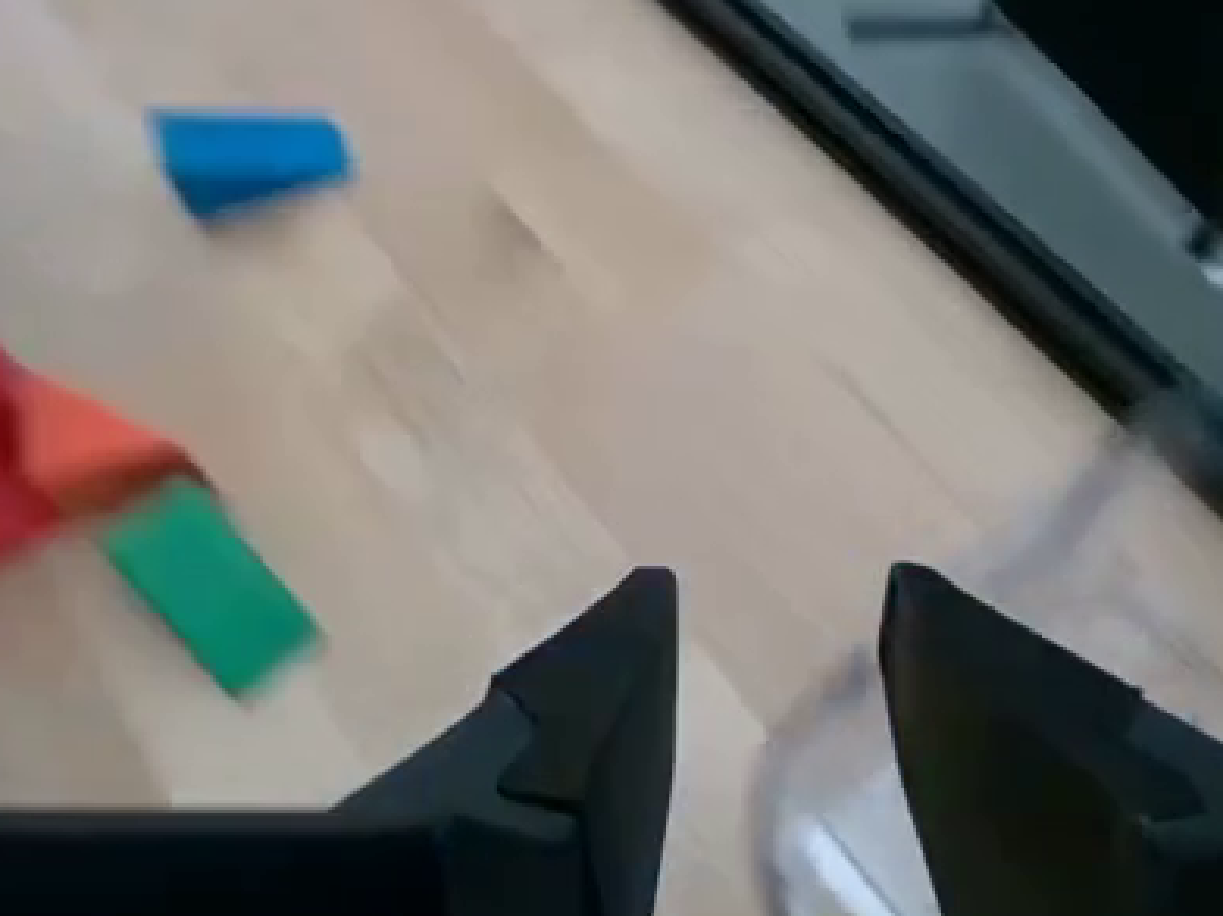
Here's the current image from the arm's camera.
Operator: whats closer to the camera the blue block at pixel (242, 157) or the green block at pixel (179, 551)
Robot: the green block
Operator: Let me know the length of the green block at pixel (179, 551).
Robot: about 5.9 centimeters
